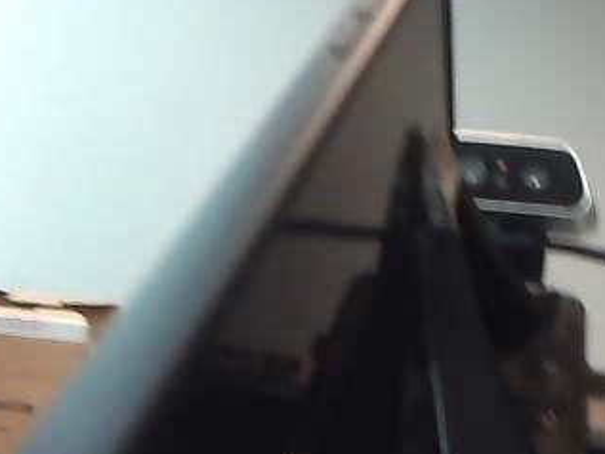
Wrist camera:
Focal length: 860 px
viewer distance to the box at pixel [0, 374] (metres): 1.169
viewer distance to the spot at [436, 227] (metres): 0.172
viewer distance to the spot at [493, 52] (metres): 1.732
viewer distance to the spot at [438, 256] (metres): 0.174
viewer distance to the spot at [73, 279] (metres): 1.794
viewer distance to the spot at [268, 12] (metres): 1.729
